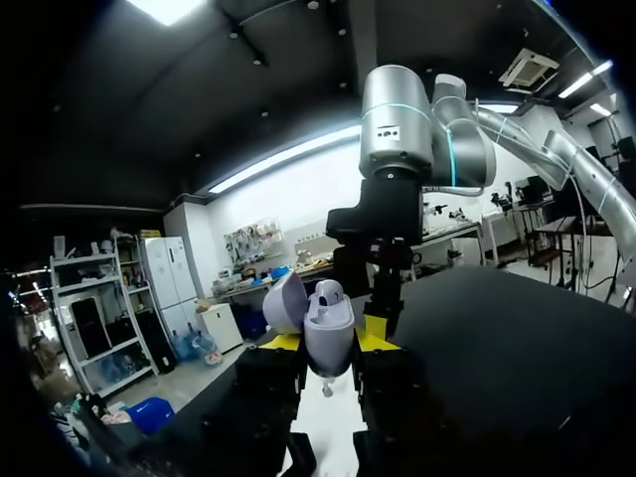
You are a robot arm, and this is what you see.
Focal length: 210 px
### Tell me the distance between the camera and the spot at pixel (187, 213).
3.1 m.

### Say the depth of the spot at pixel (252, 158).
3.0 m.

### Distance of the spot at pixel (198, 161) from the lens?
3.1 m.

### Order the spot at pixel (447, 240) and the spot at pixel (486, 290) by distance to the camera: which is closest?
The spot at pixel (486, 290).

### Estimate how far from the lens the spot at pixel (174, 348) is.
2.0 m.

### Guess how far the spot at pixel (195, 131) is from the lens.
2.4 m.

